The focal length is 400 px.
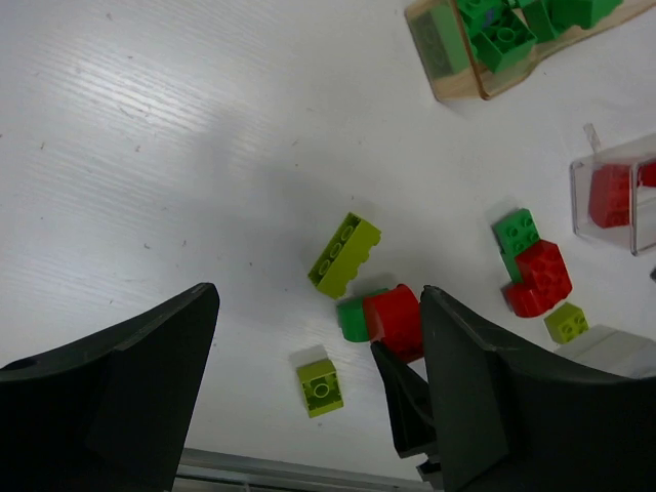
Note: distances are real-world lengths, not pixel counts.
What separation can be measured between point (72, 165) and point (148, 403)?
231 mm

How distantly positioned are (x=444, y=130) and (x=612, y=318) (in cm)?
29.7

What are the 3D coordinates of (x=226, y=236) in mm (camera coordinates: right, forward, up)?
(-77, 304, 10)

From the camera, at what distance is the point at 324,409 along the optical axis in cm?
34.3

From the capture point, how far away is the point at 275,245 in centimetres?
31.6

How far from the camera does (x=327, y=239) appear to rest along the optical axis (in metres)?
0.326

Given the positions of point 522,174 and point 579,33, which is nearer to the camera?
point 579,33

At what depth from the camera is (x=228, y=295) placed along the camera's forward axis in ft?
1.039

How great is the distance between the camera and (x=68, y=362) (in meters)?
0.076

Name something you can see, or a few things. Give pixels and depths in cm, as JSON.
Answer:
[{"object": "dark green brick", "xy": [353, 318], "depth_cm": 32.4}]

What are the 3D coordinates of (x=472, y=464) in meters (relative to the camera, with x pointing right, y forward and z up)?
(0.032, 0.089, -0.048)

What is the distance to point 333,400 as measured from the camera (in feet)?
1.126

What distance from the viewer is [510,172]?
35.5 cm

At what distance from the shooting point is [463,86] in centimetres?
27.3

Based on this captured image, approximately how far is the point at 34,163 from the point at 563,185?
1.400 feet

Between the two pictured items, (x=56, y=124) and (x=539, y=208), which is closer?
(x=56, y=124)

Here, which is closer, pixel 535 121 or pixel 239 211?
pixel 239 211

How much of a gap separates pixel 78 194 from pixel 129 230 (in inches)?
1.56
